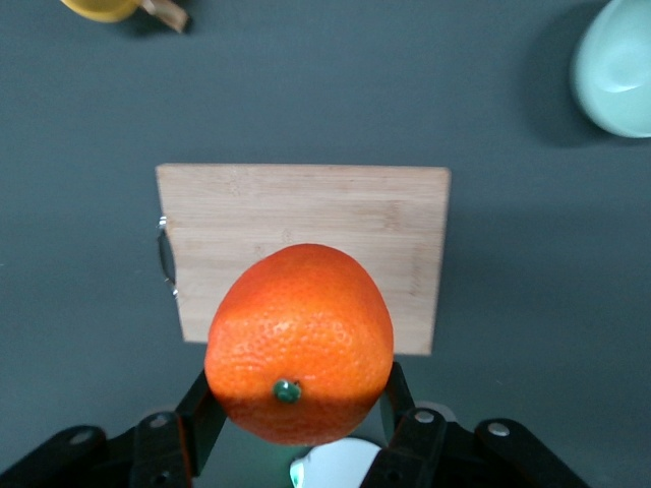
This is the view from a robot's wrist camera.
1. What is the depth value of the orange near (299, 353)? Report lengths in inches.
4.6in
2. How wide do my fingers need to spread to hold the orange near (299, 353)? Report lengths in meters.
0.060m
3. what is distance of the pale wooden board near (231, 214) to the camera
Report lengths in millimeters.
461mm
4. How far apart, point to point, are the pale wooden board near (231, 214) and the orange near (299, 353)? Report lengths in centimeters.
36.7cm
